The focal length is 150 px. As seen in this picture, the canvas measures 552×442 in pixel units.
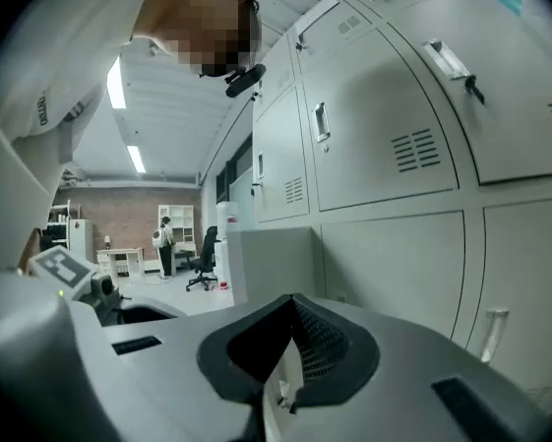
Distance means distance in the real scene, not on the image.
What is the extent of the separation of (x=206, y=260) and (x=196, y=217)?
7.553 feet

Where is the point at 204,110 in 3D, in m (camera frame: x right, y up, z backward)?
(-1.172, 1.731, -1.949)

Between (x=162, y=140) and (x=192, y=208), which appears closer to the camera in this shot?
(x=162, y=140)

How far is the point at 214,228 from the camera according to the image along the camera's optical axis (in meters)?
2.484

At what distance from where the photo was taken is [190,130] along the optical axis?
2.342m

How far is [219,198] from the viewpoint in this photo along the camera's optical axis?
376.9cm

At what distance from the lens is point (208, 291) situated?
7.835 feet

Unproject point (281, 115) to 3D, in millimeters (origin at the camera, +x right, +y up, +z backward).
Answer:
(13, 347, -431)

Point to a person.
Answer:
(163, 242)

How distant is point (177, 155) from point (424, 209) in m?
4.124

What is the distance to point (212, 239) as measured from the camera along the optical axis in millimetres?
2404

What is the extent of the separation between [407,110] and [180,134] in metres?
3.356

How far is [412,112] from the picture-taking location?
14.7 cm

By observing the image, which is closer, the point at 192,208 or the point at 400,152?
the point at 400,152

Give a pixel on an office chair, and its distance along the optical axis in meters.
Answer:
[204,259], 2.500 meters

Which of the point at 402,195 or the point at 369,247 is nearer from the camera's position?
the point at 402,195

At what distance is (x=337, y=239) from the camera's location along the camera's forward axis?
0.286 meters

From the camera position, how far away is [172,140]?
2485mm

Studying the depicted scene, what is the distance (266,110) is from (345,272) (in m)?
0.626
